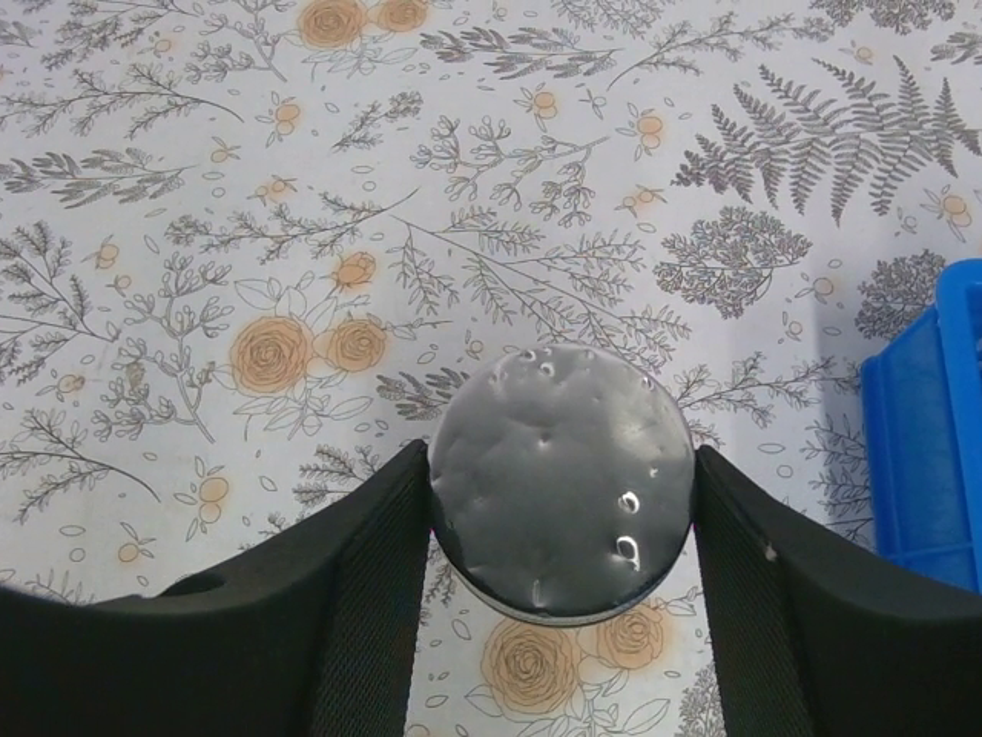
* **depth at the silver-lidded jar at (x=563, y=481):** 12.6 cm
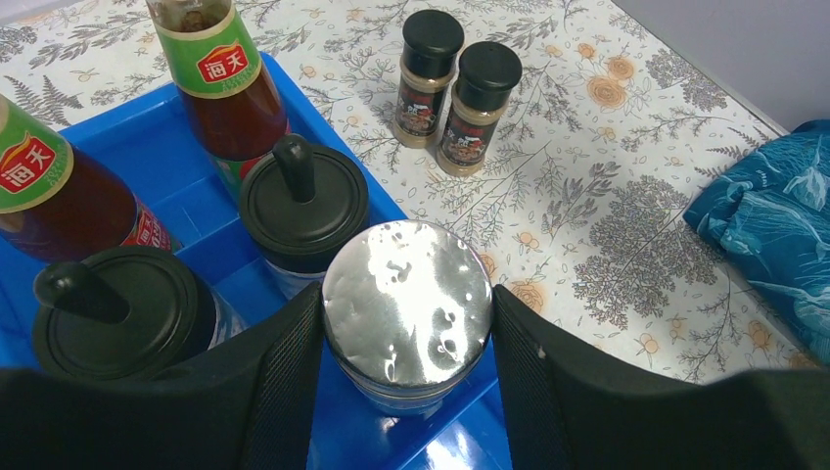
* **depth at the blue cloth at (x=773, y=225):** 32.0 cm
